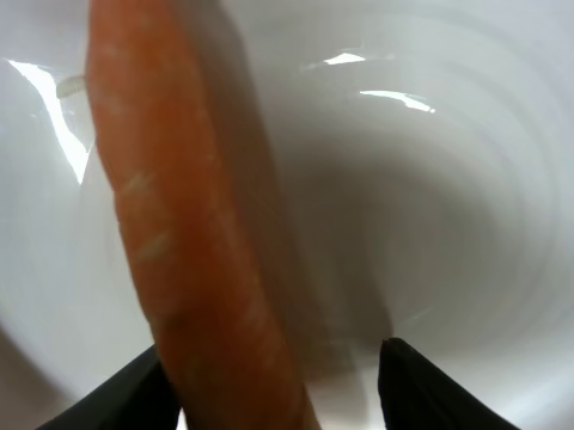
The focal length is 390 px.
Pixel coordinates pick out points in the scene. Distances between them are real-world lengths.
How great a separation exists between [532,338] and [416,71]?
0.08 m

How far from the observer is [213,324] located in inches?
2.92

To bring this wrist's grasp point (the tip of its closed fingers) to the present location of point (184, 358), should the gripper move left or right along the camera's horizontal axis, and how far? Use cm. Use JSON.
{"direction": "left", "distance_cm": 1.8}

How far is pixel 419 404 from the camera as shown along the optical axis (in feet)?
0.23

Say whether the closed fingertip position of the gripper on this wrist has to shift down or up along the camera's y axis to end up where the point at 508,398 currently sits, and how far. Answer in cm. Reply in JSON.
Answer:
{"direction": "down", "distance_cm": 2.0}

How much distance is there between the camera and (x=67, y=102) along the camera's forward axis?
6.8cm

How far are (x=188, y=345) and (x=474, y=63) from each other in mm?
74

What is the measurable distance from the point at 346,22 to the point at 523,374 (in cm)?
10.6

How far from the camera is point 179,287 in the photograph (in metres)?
0.07

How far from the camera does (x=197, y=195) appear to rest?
7.2 cm

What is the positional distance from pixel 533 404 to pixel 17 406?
13.9cm

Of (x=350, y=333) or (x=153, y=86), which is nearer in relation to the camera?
(x=153, y=86)

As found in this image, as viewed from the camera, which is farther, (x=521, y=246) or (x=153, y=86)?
(x=521, y=246)

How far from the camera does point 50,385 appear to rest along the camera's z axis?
0.318ft

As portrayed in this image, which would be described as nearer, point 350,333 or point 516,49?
point 516,49

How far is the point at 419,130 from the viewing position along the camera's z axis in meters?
0.08

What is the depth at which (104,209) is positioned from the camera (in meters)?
0.08

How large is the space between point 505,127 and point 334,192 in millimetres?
35

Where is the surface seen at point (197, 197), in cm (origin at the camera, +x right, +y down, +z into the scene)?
(-1.7, -0.3, 7.2)

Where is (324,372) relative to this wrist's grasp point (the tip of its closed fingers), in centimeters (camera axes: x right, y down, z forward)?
(1.2, 0.8, 1.0)

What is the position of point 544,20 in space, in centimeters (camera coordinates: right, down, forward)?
(4.4, -3.3, 6.6)

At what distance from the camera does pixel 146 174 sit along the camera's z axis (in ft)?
0.23

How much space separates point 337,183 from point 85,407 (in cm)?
5.9

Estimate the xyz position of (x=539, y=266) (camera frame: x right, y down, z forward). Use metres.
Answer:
(0.060, 0.012, 0.092)

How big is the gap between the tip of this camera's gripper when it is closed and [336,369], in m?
0.02
